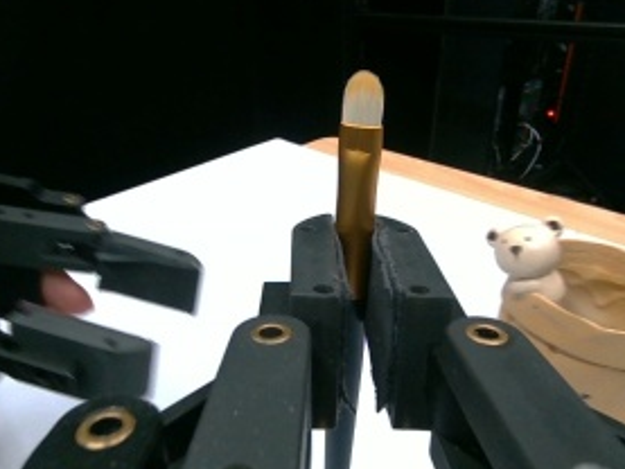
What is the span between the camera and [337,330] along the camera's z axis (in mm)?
78

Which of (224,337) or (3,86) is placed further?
(3,86)

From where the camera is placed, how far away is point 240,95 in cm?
138.1

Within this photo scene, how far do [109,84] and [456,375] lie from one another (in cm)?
119.6

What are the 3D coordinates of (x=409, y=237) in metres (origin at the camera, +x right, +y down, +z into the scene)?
(0.019, 0.001, 0.097)

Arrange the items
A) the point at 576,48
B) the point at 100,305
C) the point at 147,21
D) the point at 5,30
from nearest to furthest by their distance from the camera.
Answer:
the point at 100,305
the point at 5,30
the point at 147,21
the point at 576,48

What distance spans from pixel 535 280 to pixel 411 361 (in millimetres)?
159

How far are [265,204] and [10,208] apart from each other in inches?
12.65

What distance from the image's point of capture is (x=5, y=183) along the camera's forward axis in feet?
0.621

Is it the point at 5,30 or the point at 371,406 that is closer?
the point at 371,406

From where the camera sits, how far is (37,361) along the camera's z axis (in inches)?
5.30

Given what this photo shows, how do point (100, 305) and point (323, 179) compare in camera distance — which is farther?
point (323, 179)

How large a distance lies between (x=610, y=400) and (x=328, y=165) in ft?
1.352

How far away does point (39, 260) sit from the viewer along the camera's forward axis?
18.3 centimetres

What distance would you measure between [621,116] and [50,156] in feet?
5.294

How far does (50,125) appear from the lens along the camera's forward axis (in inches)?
40.75

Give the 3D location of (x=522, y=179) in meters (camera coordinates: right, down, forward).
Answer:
(0.795, -0.209, 1.864)

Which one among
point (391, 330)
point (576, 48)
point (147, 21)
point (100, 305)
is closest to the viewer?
point (391, 330)

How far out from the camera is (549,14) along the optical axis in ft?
5.791

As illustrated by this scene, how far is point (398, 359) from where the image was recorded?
0.080 m

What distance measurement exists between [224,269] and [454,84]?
3.964 feet

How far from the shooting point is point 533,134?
182.2 cm

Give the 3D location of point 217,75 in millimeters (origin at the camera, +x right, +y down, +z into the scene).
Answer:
(-253, -424, 1308)
